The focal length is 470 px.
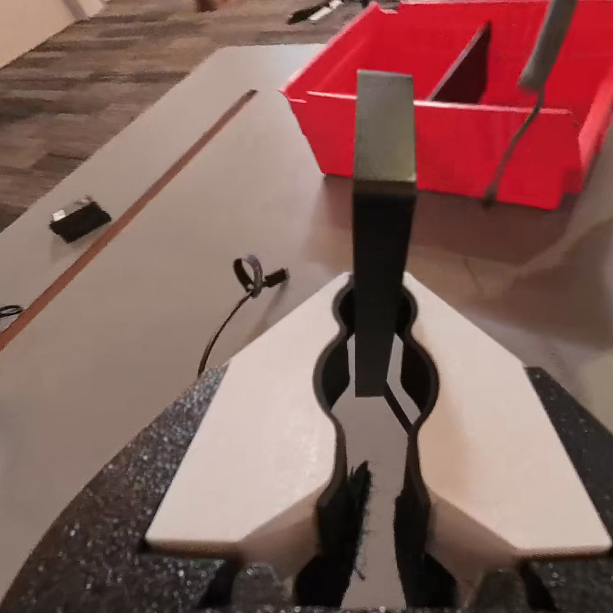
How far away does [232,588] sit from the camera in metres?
0.062

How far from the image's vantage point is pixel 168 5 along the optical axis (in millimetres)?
3914

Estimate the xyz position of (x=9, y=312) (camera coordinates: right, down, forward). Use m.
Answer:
(-0.299, 0.008, 0.538)

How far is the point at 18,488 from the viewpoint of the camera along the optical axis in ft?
1.260

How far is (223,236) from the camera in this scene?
52.5cm

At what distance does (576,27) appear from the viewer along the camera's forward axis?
45.7 centimetres

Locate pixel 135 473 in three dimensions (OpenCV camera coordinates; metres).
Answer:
(-0.026, 0.026, 0.077)

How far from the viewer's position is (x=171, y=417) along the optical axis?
8.7 cm

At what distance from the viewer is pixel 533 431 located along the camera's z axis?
7.5 centimetres

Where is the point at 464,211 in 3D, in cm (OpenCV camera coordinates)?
(15.8, -9.2, 44.5)

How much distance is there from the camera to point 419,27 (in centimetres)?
55.5

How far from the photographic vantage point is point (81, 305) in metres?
0.514
